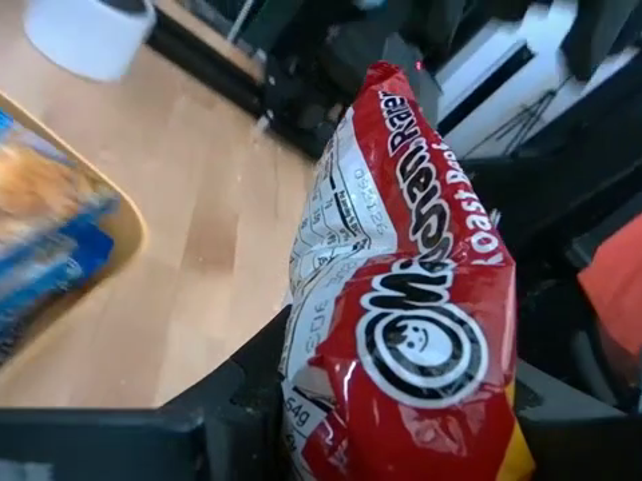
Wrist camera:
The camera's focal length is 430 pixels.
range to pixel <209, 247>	0.390 m
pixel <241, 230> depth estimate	0.437 m
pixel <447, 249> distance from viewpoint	0.074 m
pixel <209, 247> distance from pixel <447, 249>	0.339 m
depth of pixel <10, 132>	0.185 m
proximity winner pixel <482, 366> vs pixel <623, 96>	pixel <482, 366>
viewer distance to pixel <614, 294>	2.300 m
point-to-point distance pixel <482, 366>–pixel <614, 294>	2.736 m
